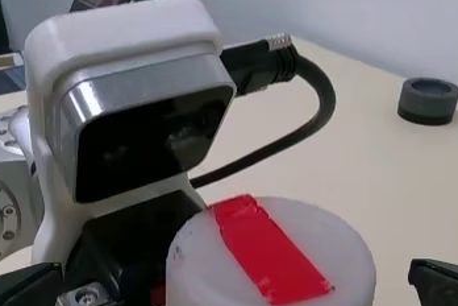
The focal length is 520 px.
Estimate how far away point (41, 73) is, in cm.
12.1
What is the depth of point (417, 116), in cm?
59.9
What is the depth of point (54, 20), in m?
0.123
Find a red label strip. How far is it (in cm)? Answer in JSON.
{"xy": [287, 278], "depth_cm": 9.8}
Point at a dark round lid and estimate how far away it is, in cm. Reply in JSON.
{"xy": [427, 98], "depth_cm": 58.7}
